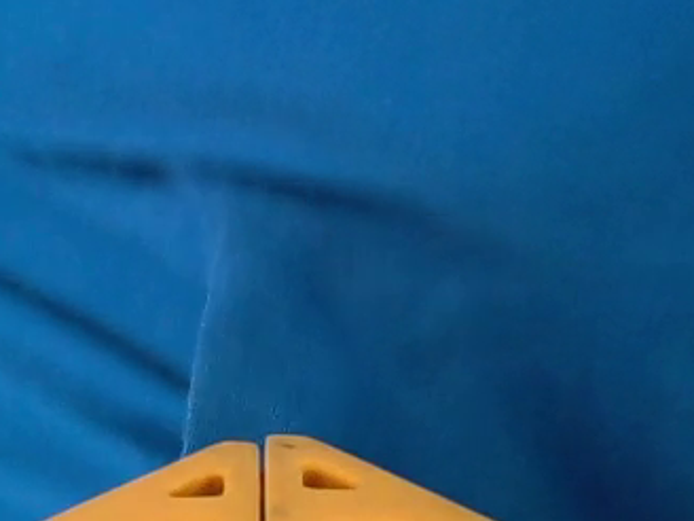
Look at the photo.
Tell me the distance from the viewpoint to pixel (x=195, y=85). A rough figure will do.
Around 20 centimetres.
What's the 3D distance pixel (x=58, y=369) to pixel (x=286, y=458)? A rough figure will do.
Around 17 centimetres.
I wonder if pixel (x=436, y=303) is further away from the camera than pixel (x=58, y=369). Write 1 for yes and 0 for no.
0
Pixel (x=149, y=469) or pixel (x=286, y=458): which one is farther away from the camera?
Pixel (x=149, y=469).
What distance is pixel (x=358, y=5) from the camera at? A rough figure will do.
Around 18 centimetres.
So how far away from us is pixel (x=157, y=452) in this picture? A rough figure will do.
Around 22 centimetres.
